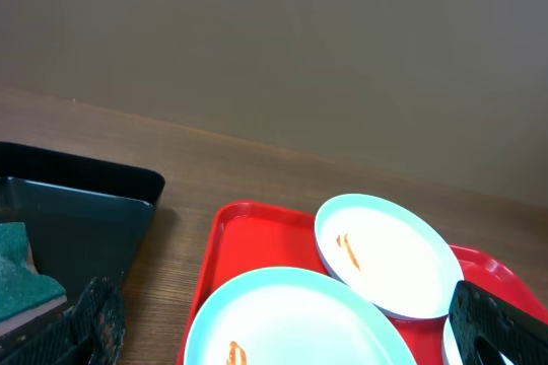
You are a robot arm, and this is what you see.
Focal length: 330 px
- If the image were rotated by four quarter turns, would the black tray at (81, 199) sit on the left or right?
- left
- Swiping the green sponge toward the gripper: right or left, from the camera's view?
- right
